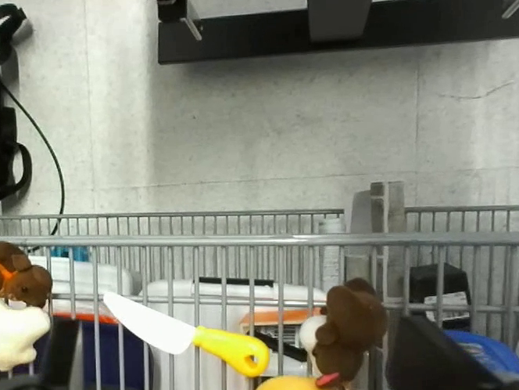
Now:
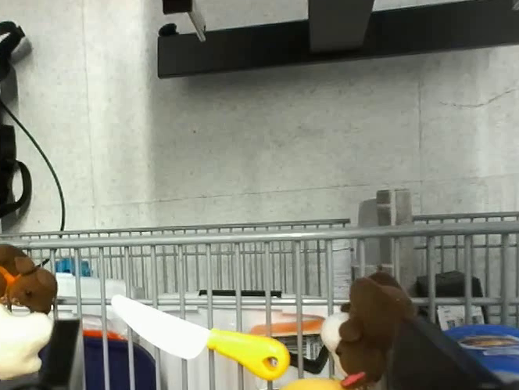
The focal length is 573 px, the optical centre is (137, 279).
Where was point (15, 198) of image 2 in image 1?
[15, 180]
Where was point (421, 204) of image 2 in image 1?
[416, 194]
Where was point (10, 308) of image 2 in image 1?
[7, 301]
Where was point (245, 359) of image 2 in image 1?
[227, 356]
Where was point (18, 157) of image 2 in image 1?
[19, 140]
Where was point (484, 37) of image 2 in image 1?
[484, 31]
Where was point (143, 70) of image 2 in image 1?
[144, 54]
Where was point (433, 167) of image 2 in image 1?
[429, 159]
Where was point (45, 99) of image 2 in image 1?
[46, 81]
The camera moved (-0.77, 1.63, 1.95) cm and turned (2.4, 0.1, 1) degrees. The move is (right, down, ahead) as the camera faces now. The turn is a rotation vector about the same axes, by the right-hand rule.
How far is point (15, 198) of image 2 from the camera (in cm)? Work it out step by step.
In image 1: (15, 180)
Lens distortion: small
With the camera's turn undone = (15, 180) rotated by (-2.4, -0.1, -1) degrees = (13, 207)
Parallax in y = 207 - 198 = 9 px, too small to triangulate
Depth ≈ 121.0 cm
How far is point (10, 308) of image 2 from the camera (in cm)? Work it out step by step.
In image 1: (7, 301)
Lens distortion: small
With the camera's turn undone = (7, 301) rotated by (-2.4, -0.1, -1) degrees = (6, 327)
Parallax in y = 327 - 308 = 19 px
Pixels from centre = 327 - 279 = 48 px
Depth = (focal length · move down - pixels from centre · move ahead) / parallax = (573 · 1.63 - 48 · 1.95) / 19 = (933.99 - 93.6) / 19 = 840.39 / 19 = 44.2 cm
